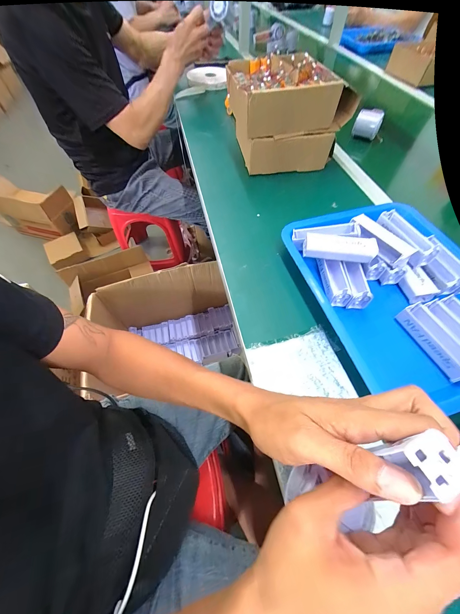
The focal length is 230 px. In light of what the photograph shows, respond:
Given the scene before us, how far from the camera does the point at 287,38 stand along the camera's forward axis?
50.27 inches

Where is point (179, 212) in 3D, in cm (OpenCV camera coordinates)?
(-19.8, -37.3, 90.7)

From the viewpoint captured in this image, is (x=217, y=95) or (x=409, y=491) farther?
(x=217, y=95)

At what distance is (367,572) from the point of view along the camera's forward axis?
128mm

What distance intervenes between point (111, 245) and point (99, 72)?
961 mm

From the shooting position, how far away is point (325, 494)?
158mm

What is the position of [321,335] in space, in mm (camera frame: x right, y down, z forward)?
(131, 40, 329)

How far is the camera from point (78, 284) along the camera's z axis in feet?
3.832

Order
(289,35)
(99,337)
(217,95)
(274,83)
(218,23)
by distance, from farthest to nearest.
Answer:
(289,35) > (217,95) > (218,23) > (274,83) > (99,337)

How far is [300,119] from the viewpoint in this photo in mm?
475

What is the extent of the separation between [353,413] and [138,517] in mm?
322

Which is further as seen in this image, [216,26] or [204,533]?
[216,26]

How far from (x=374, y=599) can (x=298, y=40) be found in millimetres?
2043

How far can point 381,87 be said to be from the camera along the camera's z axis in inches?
38.89

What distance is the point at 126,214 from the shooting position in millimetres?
1012

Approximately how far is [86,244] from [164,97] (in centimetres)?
115.1

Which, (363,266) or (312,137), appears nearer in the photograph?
(363,266)

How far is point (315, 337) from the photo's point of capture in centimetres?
32.6

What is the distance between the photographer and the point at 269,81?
43.5cm

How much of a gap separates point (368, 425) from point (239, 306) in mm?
750

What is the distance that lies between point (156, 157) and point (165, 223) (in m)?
0.398

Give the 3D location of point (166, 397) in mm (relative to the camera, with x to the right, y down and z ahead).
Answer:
(-76, 108, 276)

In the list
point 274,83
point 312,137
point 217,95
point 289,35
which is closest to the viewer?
point 274,83
